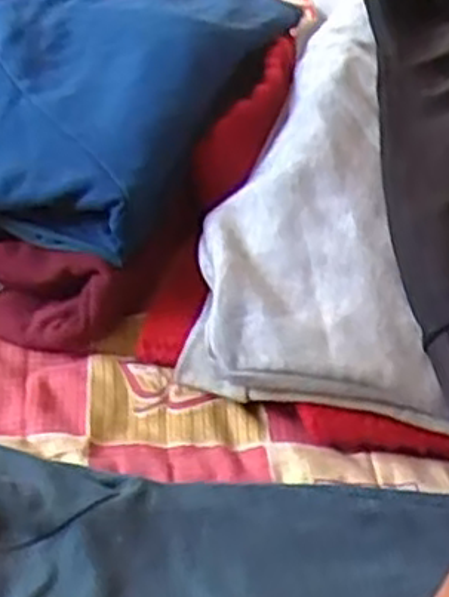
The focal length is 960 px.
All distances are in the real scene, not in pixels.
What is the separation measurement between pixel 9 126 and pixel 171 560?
28.7cm

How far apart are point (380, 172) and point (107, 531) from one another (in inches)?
10.86

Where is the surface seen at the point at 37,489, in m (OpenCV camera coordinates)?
(-0.093, 0.095, 0.469)

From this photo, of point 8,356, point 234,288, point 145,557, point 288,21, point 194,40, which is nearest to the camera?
point 145,557

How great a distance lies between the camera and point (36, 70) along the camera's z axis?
24.22 inches

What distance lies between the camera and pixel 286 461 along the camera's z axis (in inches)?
20.28

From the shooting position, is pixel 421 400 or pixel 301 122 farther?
pixel 301 122

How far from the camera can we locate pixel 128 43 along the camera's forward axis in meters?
0.63

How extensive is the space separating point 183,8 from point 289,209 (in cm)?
19.5

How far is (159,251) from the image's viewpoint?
0.61 m

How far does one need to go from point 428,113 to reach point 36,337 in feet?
0.92

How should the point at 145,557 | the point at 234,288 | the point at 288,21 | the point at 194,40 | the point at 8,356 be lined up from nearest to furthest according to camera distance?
the point at 145,557 → the point at 234,288 → the point at 8,356 → the point at 194,40 → the point at 288,21

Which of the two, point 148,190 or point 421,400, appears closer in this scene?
point 421,400

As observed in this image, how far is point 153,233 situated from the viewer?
591 mm

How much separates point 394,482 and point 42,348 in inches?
8.69

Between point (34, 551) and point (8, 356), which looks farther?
point (8, 356)

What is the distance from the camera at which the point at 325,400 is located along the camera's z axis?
507 mm

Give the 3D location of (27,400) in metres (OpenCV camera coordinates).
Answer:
(-0.112, 0.058, 0.539)

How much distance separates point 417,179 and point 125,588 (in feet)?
0.95

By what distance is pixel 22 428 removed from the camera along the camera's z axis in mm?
525

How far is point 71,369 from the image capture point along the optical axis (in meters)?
0.56

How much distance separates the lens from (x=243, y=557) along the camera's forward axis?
0.46 meters

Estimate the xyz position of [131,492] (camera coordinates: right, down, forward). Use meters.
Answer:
(-0.048, 0.099, 0.483)
